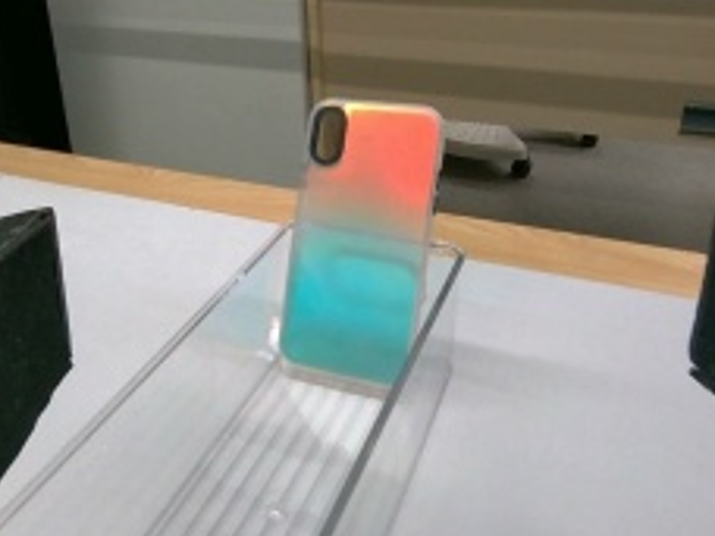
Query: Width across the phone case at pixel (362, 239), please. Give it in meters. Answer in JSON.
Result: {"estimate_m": 0.070}
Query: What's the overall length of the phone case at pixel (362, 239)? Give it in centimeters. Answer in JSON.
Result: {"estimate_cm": 14.2}
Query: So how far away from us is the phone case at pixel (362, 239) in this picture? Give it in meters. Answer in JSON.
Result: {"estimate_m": 0.353}
